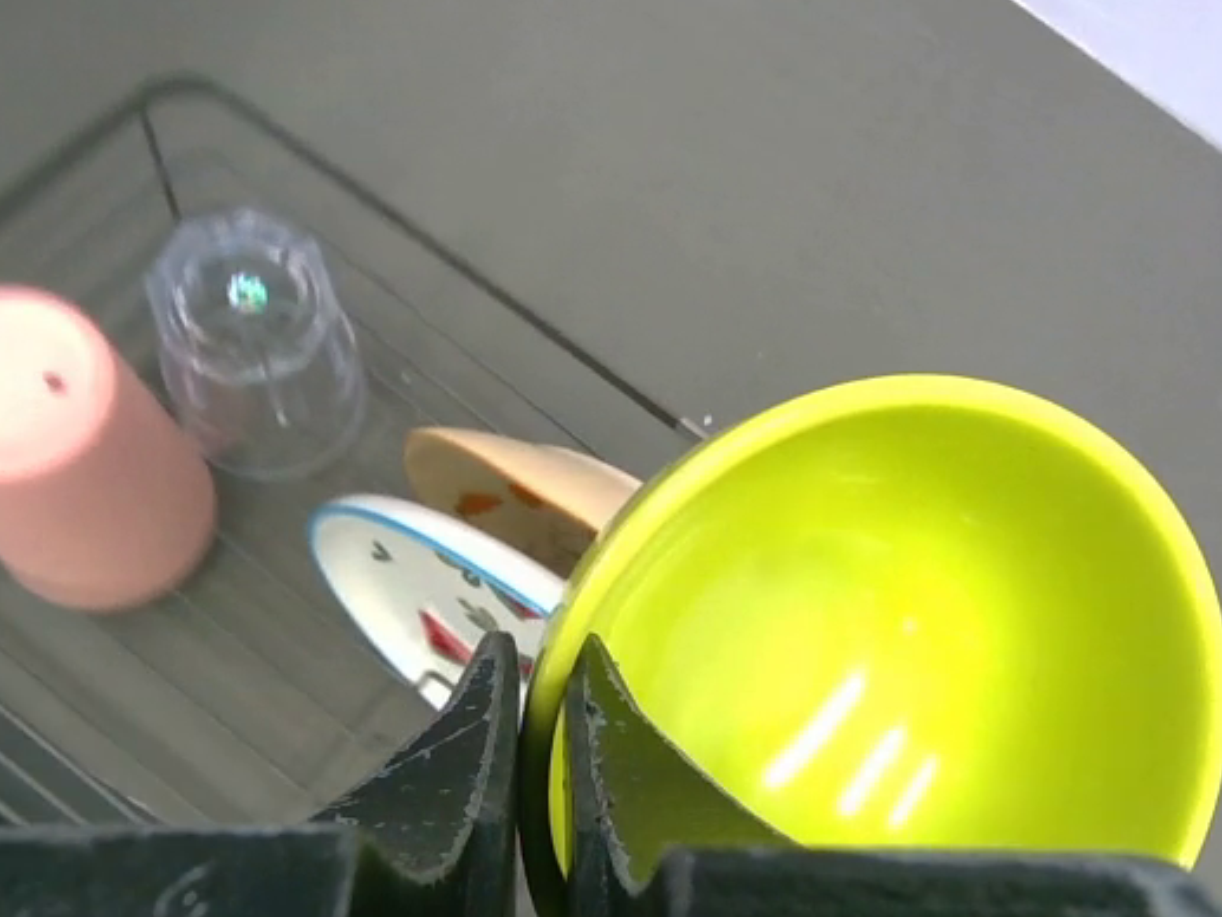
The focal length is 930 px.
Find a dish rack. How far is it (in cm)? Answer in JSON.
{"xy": [232, 700], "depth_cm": 40.0}
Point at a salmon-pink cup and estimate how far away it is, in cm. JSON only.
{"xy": [13, 398], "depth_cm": 26.8}
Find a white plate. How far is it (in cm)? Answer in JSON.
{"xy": [421, 580], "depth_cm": 32.5}
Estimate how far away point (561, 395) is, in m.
0.472
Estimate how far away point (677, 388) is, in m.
0.486
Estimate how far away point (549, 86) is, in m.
0.521
